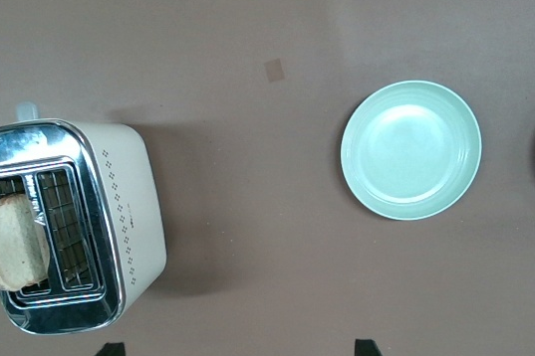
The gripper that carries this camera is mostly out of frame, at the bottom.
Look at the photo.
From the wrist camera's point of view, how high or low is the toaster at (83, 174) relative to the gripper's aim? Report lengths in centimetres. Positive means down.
-7.2
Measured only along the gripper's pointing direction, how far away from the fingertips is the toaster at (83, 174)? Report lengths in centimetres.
25.9
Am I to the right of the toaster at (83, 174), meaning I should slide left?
yes
